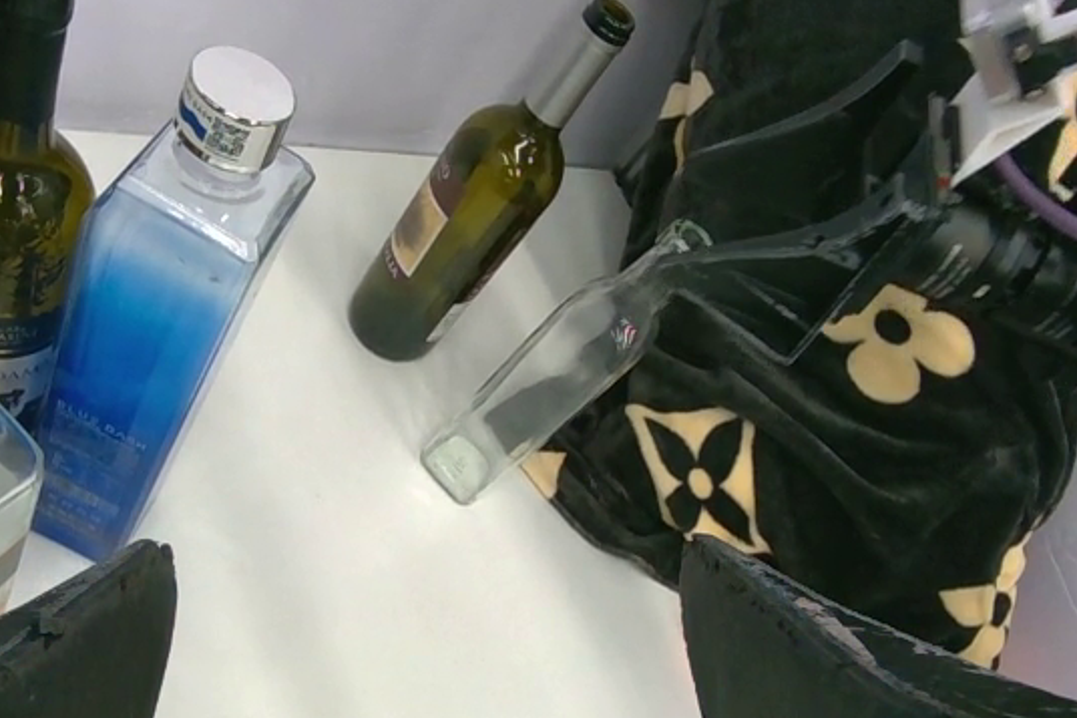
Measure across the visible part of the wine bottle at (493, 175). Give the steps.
Real size: about 7.2 cm
Endpoints: (448, 142), (542, 212)
Apparent size = sqrt((542 - 448)^2 + (212 - 142)^2) = 117 px
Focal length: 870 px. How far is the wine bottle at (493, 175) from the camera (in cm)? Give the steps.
Distance from the camera = focal length * real size / apparent size = 870 * 7.2 / 117 = 53.5 cm
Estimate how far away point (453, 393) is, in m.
0.677
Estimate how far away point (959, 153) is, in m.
0.369
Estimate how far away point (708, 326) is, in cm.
65.3
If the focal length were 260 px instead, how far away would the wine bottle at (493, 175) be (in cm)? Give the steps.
Distance from the camera = focal length * real size / apparent size = 260 * 7.2 / 117 = 16.0 cm
